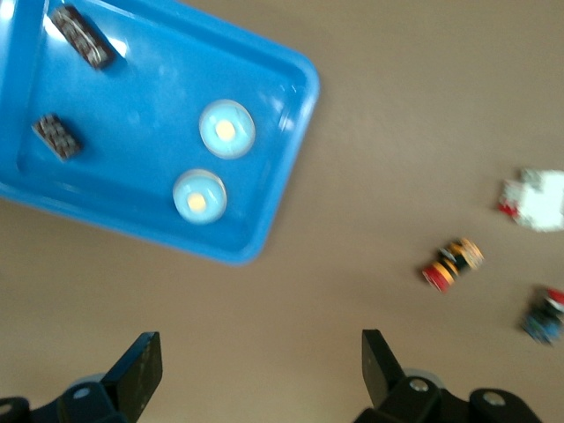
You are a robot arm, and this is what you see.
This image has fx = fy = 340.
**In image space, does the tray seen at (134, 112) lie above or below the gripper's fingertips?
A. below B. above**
B.

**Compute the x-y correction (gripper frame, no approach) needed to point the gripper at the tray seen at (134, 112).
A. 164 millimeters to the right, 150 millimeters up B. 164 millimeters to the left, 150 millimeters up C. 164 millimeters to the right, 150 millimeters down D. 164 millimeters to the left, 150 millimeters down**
B.

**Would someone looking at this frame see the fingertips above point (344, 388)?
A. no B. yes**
B.

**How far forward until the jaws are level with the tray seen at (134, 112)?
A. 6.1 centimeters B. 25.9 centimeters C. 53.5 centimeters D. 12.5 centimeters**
B.

